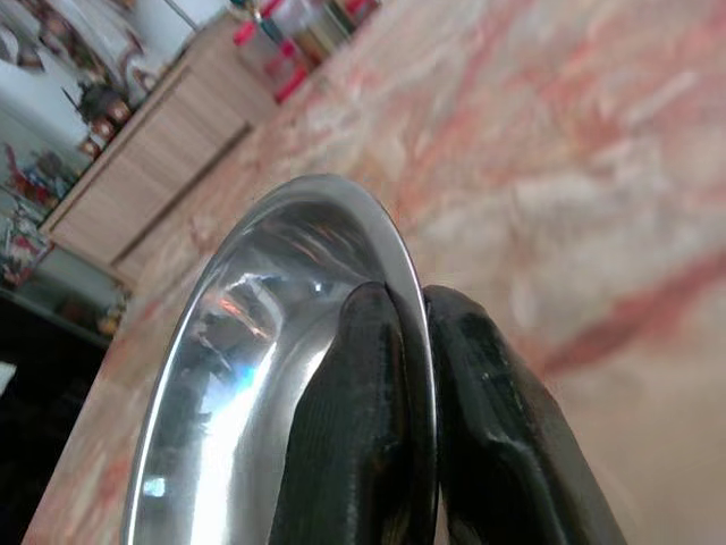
### how far away is the surface at x=366, y=56 from the camera in this shot
[inches] Answer in JSON.
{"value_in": 24.2}

### How far into the scene is the surface at x=116, y=458, counting from the camera (inches)? Answer in JSON.
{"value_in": 15.8}

### Distance of the surface at x=381, y=128 from the lens (inches)? Answer in JSON.
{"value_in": 16.9}

### What's the depth to the surface at x=540, y=292 (inches)? Answer in JSON.
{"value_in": 7.7}

### How much is the distance from the surface at x=366, y=56 to the surface at x=540, y=292 (inches)? Answer in JSON.
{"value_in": 20.3}

### How distant is the surface at x=248, y=447 from the surface at x=134, y=114 (inches)? Answer in JSON.
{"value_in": 39.6}

### what depth is the surface at x=134, y=114 at
[inches] Answer in JSON.
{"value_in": 38.8}

### What's the distance to the surface at x=549, y=317 from the camera position (inches)? Answer in JSON.
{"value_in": 7.3}

